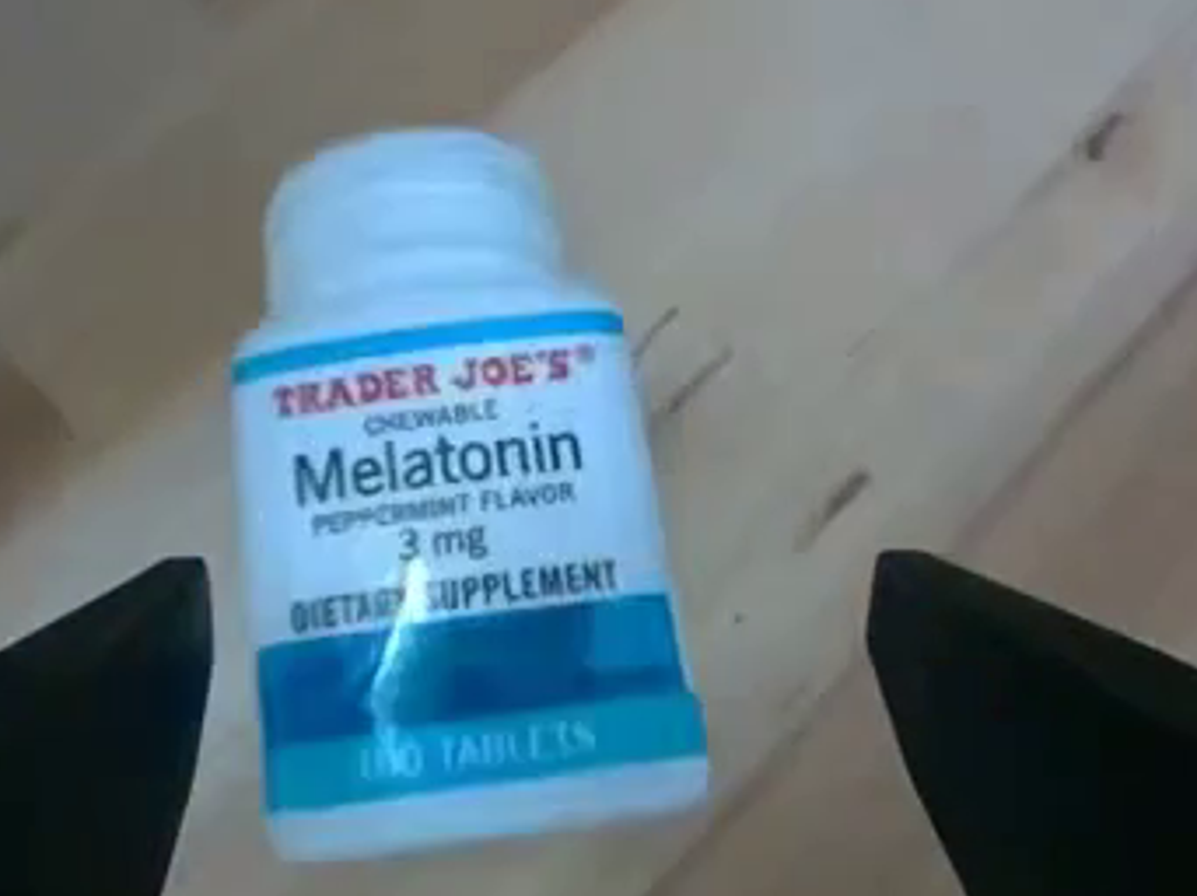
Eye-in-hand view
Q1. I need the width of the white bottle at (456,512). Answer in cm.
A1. In reality, the white bottle at (456,512) is 4.7 centimeters wide.

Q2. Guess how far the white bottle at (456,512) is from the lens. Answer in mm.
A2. Relative to the camera, the white bottle at (456,512) sits at a depth of 125 millimeters.

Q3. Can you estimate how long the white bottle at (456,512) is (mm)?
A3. A ruler laid along the white bottle at (456,512) would read about 84 millimeters.

